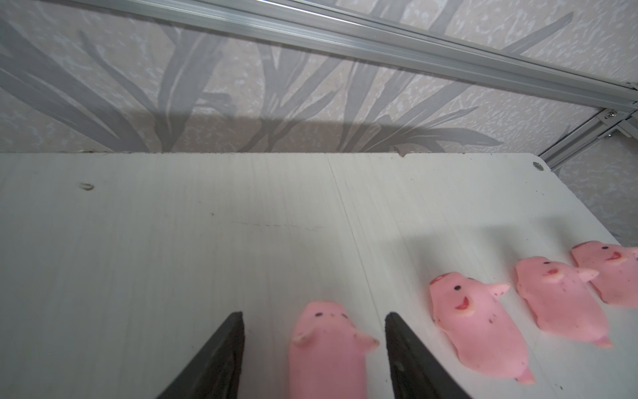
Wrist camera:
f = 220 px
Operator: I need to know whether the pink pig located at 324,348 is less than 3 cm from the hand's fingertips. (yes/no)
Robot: yes
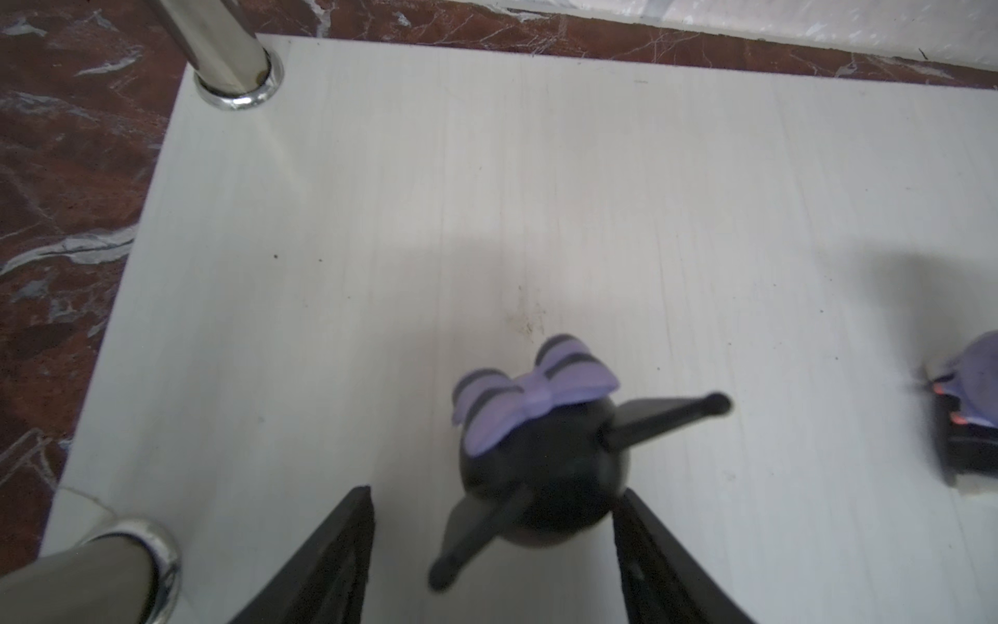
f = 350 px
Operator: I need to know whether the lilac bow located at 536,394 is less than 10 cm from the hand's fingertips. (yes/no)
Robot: yes
